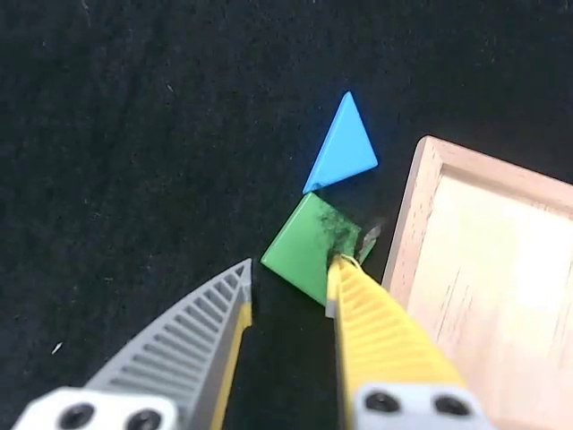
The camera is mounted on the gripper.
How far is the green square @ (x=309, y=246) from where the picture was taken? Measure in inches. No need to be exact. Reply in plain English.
Roughly 6 inches from the viewpoint.

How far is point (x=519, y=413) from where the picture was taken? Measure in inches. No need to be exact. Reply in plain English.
Roughly 7 inches from the viewpoint.

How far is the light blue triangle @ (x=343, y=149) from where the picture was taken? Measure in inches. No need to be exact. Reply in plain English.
Roughly 6 inches from the viewpoint.

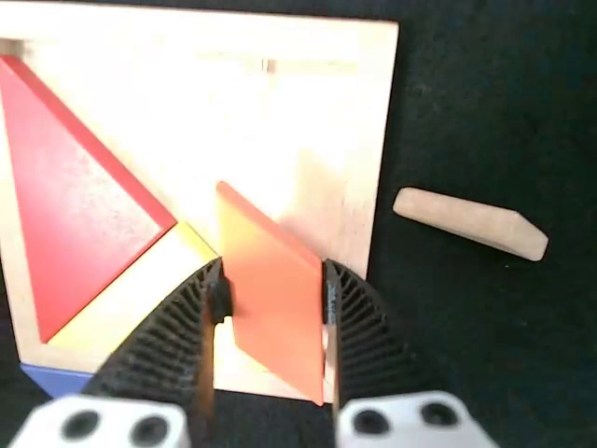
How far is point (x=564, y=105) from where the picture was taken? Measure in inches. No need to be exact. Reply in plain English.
Roughly 5 inches from the viewpoint.

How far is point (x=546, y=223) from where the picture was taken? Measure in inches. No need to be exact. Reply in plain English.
Roughly 5 inches from the viewpoint.

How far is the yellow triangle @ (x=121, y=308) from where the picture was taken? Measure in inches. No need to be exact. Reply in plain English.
Roughly 6 inches from the viewpoint.

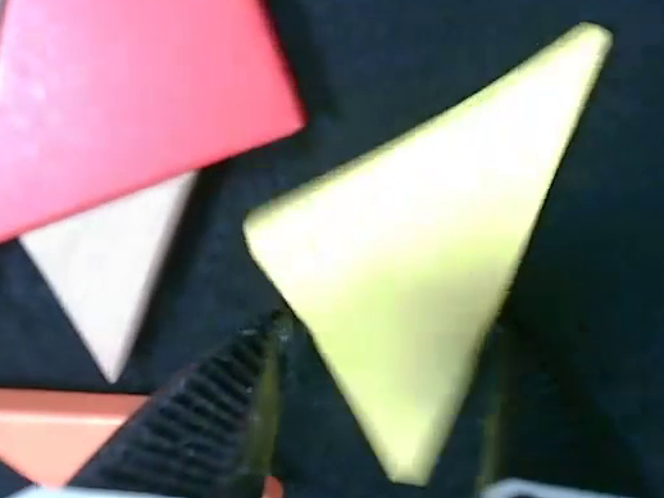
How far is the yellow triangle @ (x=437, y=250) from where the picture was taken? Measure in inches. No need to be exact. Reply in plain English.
Roughly 4 inches from the viewpoint.

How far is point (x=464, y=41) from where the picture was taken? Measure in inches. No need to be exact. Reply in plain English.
Roughly 4 inches from the viewpoint.

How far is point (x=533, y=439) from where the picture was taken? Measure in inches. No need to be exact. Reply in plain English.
Roughly 3 inches from the viewpoint.

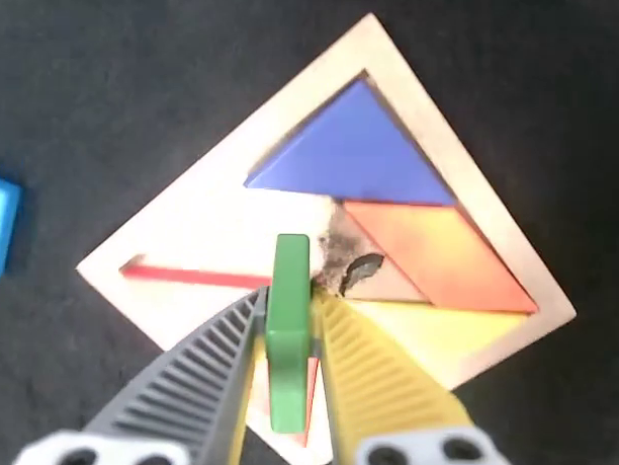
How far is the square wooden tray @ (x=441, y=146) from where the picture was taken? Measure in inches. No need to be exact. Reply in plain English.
Roughly 5 inches from the viewpoint.

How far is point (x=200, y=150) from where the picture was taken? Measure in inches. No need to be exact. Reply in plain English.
Roughly 6 inches from the viewpoint.

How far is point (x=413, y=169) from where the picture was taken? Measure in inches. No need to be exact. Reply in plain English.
Roughly 5 inches from the viewpoint.

